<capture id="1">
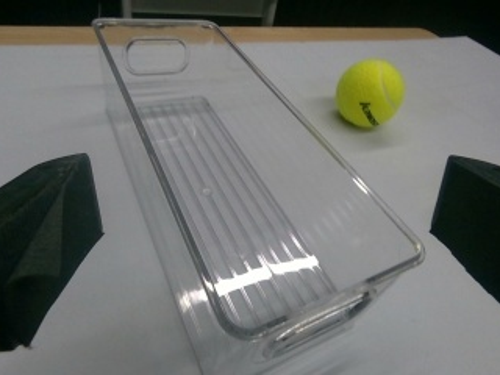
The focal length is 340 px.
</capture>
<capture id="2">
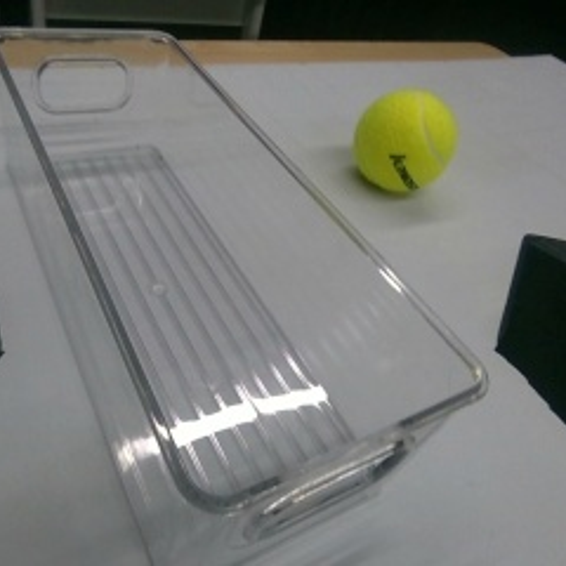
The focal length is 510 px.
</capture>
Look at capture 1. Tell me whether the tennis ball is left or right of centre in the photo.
right
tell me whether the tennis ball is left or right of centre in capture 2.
right
